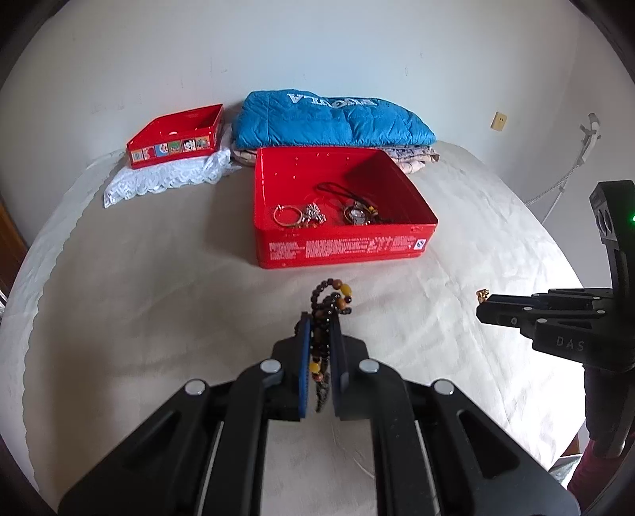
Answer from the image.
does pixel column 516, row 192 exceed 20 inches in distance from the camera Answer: yes
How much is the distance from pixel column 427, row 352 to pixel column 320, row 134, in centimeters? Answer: 44.1 centimeters
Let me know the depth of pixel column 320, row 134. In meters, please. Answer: 0.459 meters
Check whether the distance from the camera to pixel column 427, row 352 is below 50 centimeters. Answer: yes
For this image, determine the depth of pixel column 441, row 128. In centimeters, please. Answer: 77.3 centimeters
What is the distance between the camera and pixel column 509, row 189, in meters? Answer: 0.626 meters
